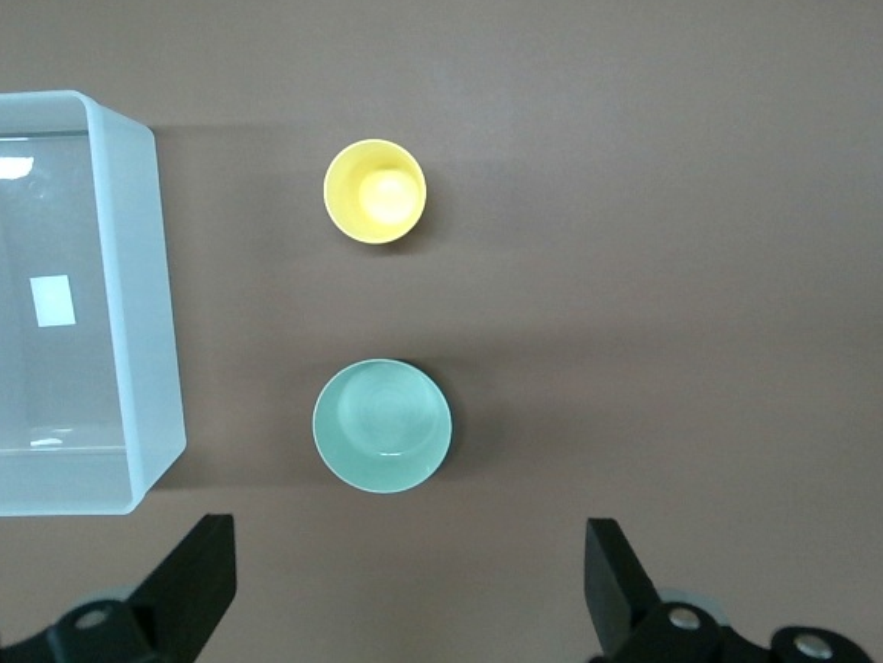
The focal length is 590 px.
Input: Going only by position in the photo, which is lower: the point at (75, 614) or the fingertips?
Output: the point at (75, 614)
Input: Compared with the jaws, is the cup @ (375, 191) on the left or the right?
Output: left
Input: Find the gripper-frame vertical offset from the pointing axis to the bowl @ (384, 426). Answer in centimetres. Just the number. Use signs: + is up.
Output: -9.0
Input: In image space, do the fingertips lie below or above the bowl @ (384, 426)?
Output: below
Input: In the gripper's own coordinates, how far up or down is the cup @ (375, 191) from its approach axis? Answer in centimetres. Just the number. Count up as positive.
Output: 12.8
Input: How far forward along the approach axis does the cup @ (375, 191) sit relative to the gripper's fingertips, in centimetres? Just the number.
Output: 36.8
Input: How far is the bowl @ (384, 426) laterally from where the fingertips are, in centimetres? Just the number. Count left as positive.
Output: 5.4
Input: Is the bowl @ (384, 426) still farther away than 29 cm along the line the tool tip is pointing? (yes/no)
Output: yes
